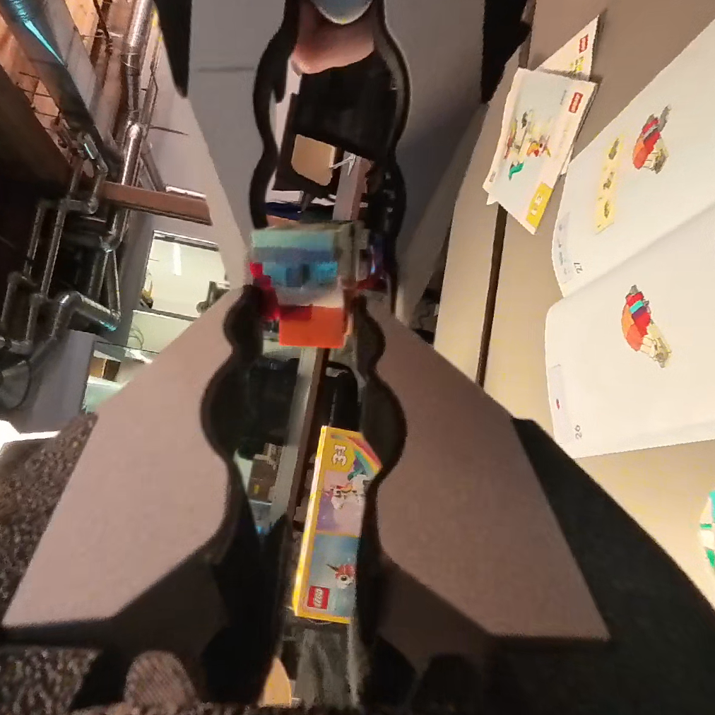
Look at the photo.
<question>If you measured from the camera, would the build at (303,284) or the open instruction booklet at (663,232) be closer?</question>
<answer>The build, it seems.</answer>
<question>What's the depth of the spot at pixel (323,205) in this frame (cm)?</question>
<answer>The depth is 421.2 cm.</answer>
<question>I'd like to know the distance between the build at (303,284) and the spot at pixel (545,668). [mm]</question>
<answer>Close to 92 mm.</answer>
